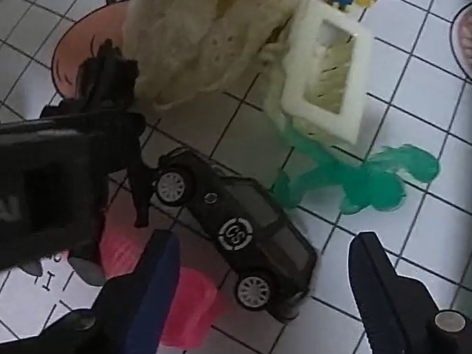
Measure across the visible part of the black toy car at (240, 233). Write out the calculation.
Real size ~ 7.0 cm
Endpoints: (174, 150), (298, 304)
Apparent size = sqrt((298 - 174)**2 + (304 - 150)**2) = 198 px
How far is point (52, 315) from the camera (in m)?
0.154
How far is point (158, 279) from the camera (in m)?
0.095
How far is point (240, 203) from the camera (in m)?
0.136
